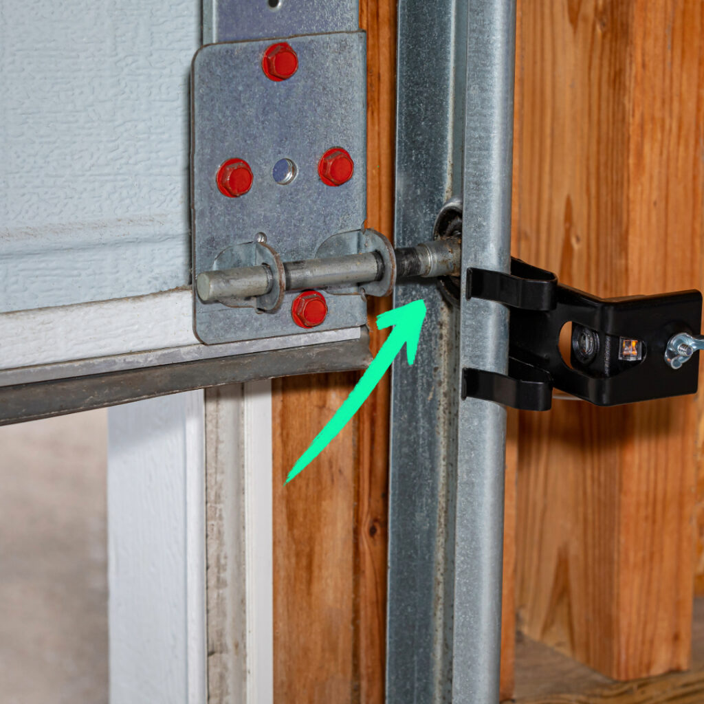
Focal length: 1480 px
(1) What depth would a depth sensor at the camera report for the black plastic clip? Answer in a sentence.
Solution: The camera is 58.3 cm from the black plastic clip.
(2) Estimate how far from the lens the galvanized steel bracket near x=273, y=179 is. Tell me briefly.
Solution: Somewhere near 57.9 cm.
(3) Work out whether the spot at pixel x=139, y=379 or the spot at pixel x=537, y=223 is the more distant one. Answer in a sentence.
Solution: It's the spot at pixel x=537, y=223.
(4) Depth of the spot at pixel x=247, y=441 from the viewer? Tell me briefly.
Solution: 68.8 cm from the camera.
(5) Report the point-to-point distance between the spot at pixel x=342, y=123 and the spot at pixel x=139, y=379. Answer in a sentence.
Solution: It comes to 12.9 cm.
